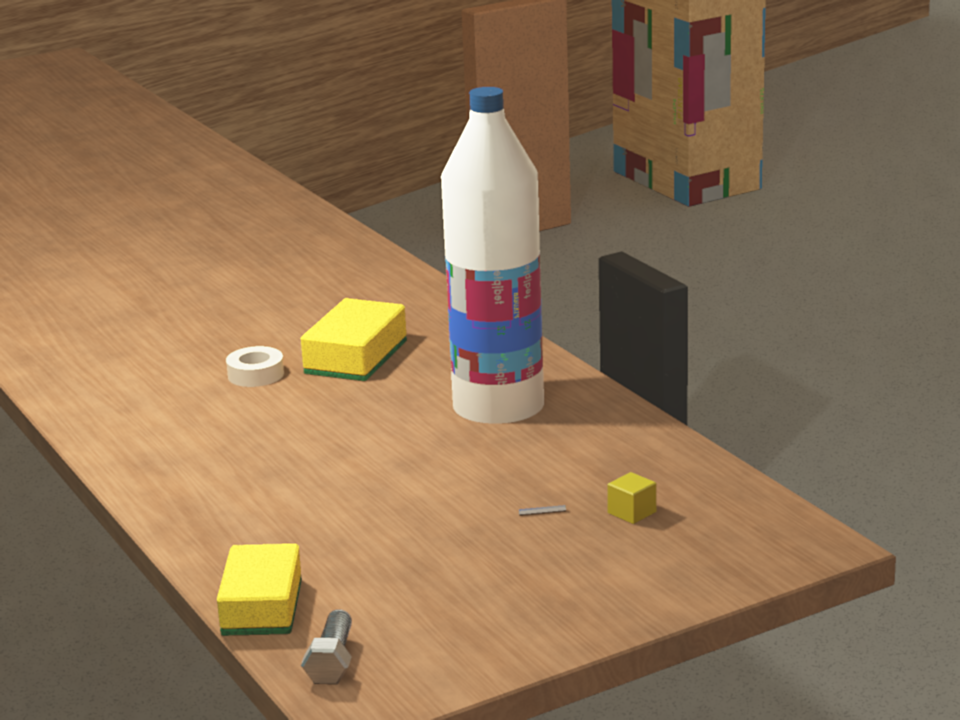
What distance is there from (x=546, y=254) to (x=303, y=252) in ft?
7.81

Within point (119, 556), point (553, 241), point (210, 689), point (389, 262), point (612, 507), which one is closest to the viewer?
point (612, 507)

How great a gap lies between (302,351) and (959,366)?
2.31 metres

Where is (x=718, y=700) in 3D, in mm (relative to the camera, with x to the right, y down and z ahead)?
(355, 507, 2925)

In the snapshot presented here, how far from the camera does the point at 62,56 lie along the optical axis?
3148 millimetres

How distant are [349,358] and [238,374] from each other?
112 millimetres

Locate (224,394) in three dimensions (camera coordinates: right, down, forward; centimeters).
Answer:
(-25.2, 3.4, 194.0)

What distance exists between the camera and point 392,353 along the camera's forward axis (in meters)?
2.01

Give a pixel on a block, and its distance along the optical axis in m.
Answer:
[632,497], 1.655 m

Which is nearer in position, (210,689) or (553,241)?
(210,689)

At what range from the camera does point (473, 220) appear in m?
1.78

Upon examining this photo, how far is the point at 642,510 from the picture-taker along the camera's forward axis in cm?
166.8

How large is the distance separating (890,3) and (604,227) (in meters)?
2.03

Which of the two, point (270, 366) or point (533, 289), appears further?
point (270, 366)

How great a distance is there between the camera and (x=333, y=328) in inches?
77.81

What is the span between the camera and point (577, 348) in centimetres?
413.2

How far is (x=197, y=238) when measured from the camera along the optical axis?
2.35 meters

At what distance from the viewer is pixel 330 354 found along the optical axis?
195.5 centimetres
